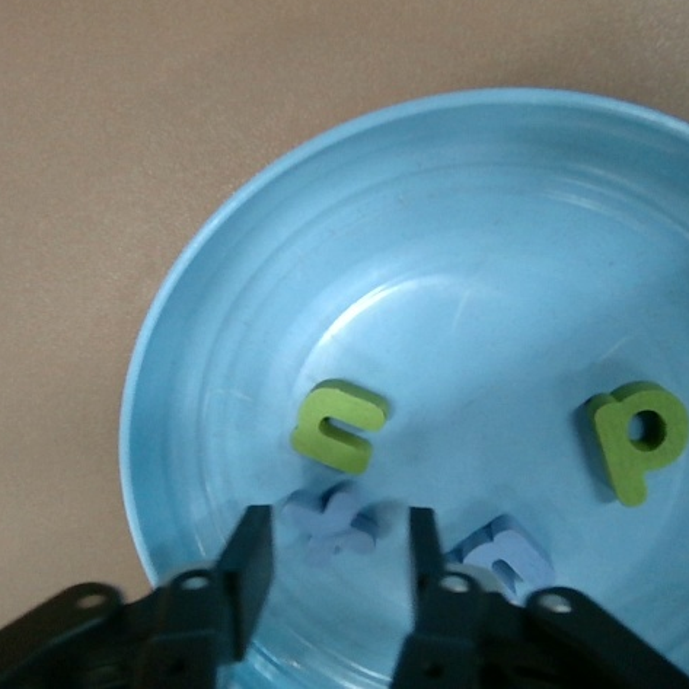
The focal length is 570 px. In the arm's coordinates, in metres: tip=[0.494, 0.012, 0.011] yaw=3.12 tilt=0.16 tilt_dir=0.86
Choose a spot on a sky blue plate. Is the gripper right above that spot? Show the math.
Sky blue plate: pixel (490, 258)
Going straight down, the gripper lands at: (339, 552)
Offset right in the picture ≈ 0.043 m
Offset up in the picture ≈ 0.086 m
Picture right, in the arm's axes = (cos(yaw), sin(yaw)) = (cos(3.12), sin(3.12)) = (-1.000, 0.022)
Picture up, in the arm's axes = (-sin(yaw), cos(yaw)) = (-0.022, -1.000)
Move = offset right × picture right + offset up × picture up = 0.043 × (-1.000, 0.022) + 0.086 × (-0.022, -1.000) = (-0.045, -0.085) m
Target = tip + move = (0.494, 0.012) + (-0.045, -0.085) = (0.449, -0.073) m
Length of the move = √((-0.045)² + (-0.085)²) = 0.096 m
Lined up (within 0.02 m)? 0.096 ≥ 0.02, so no
